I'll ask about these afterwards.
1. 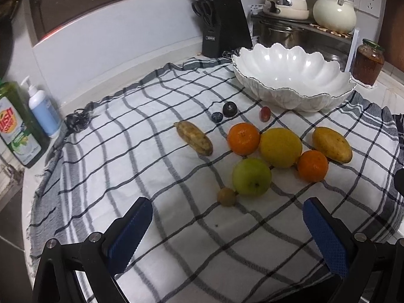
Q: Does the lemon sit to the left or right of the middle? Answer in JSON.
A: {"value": "right"}
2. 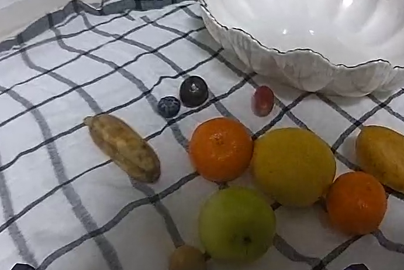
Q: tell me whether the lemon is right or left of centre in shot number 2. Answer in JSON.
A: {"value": "right"}
